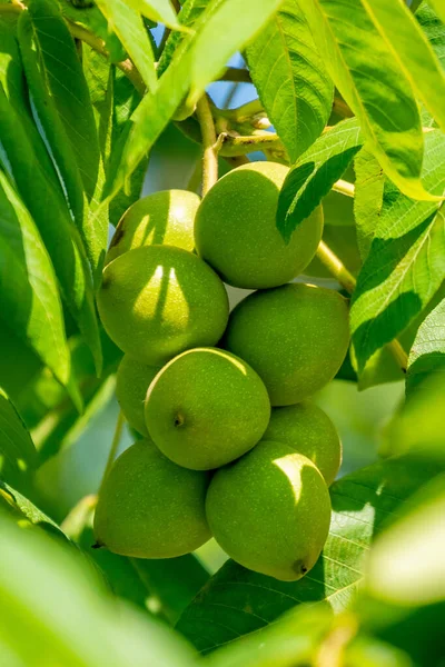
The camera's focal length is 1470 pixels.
width of the cluster of green walnut at (221,379)	7.8 cm
the green walnut at (270,511) real width	4.7 cm
the green leaf at (330,571) camera range	53.9 cm
Euclidean the green leaf at (330,571)–the green walnut at (270,511)	5.5 cm
